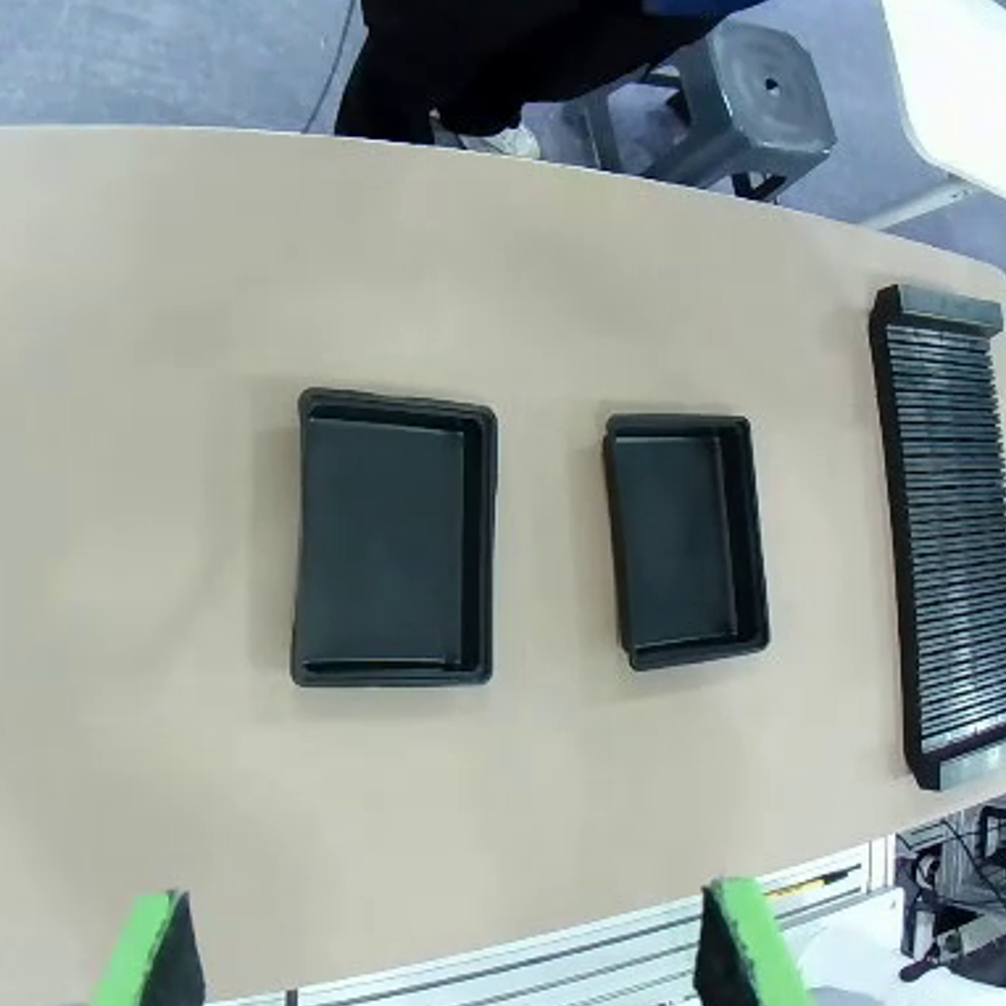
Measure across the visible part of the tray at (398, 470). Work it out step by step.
Actual size ≈ 13.1 cm
Edges: (300, 538), (489, 541)
Apparent size = √((489 - 300)² + (541 - 538)²) = 189 px
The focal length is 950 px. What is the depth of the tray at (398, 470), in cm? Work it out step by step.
Depth = focal length · actual size / apparent size = 950 · 13.1 / 189 = 65.8 cm
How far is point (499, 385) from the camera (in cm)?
67.2
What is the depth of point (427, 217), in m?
0.648
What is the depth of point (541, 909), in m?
0.695
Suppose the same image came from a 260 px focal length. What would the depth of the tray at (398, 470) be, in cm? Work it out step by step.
Depth = focal length · actual size / apparent size = 260 · 13.1 / 189 = 18.0 cm
